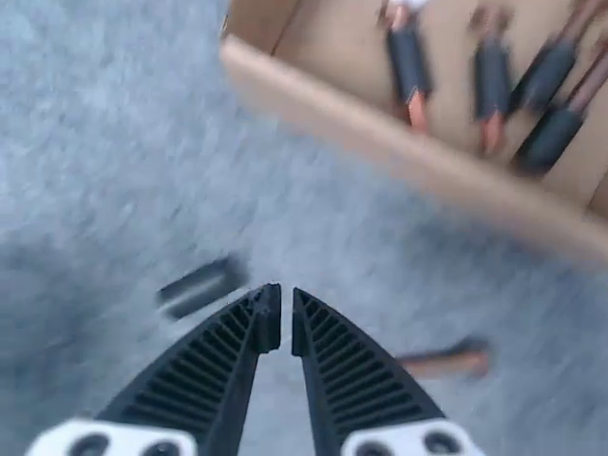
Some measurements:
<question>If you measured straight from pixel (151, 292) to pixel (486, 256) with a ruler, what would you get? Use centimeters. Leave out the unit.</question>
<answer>17.3</answer>
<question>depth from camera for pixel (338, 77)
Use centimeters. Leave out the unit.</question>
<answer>22.0</answer>
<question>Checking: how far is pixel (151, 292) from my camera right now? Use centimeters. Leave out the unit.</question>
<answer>21.9</answer>
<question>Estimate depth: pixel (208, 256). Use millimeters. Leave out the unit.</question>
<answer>219</answer>
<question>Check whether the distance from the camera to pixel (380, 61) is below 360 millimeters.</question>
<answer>Yes</answer>
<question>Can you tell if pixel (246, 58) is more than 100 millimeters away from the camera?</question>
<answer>Yes</answer>
